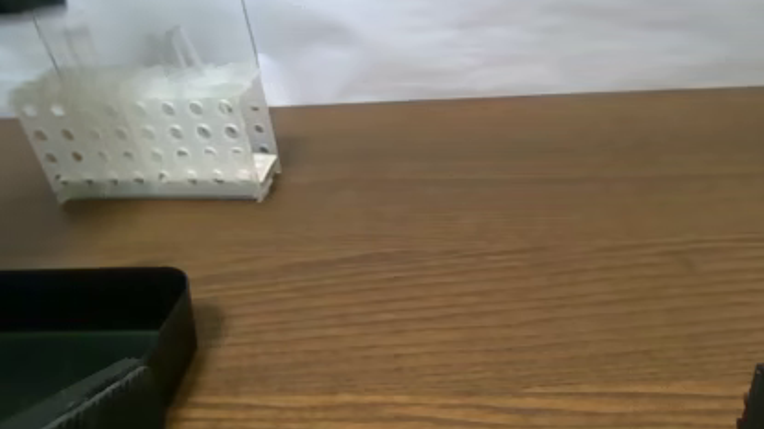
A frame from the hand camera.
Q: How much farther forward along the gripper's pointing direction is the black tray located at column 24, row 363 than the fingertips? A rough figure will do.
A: roughly 0.18 m
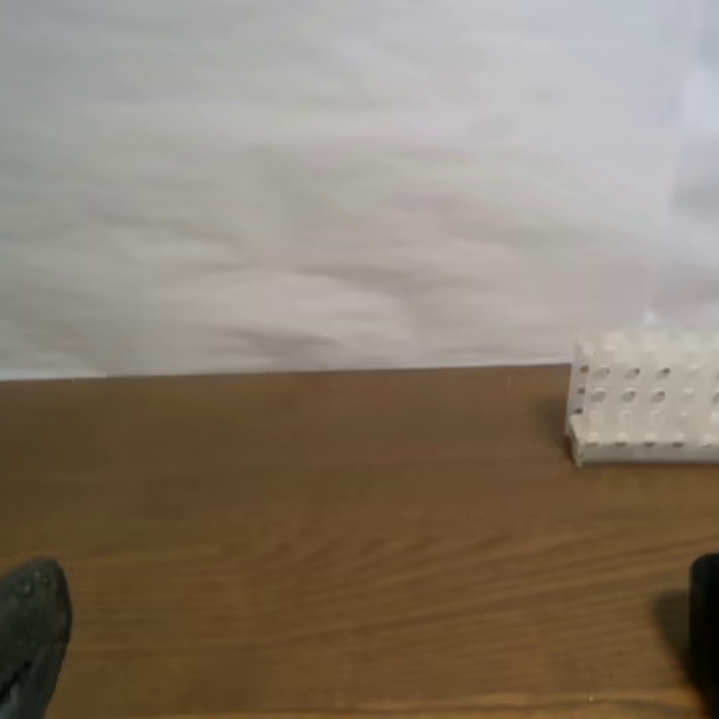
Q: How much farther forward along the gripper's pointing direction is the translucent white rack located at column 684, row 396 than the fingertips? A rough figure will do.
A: roughly 0.36 m
